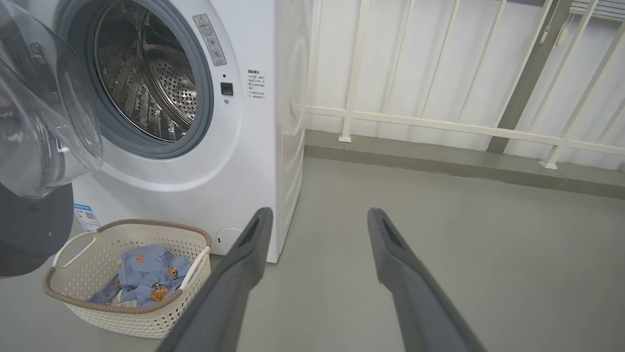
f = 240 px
**Is it the case that the spot at x=58, y=271 is closer to the camera than the spot at x=104, y=146? (yes/no)**
yes

**Give me the direct distance from the spot at x=322, y=309 to the spot at x=91, y=281. Reply in plain English.**
Going straight from the spot at x=322, y=309 to the spot at x=91, y=281 covers 20.1 inches.

**The spot at x=409, y=115 from the spot at x=104, y=146, distance? Reply in plain English.**
The spot at x=104, y=146 lies at a distance from the spot at x=409, y=115 of about 48.5 inches.

**From the camera's point of view, which is nearer: the spot at x=147, y=294 or the spot at x=409, y=115? Reply in plain English.**
Of the spot at x=147, y=294 and the spot at x=409, y=115, the lower depth value goes to the spot at x=147, y=294.

**What is the distance between the camera and the spot at x=91, y=281? Reply in plain English.**
Seen from the camera, the spot at x=91, y=281 lies at a depth of 19.7 inches.

**Which one is closer to the lens, the spot at x=294, y=150 or the spot at x=322, y=309, in this image? Reply in plain English.**
Comparing the spot at x=294, y=150 with the spot at x=322, y=309, the nearer to the camera is the spot at x=322, y=309.

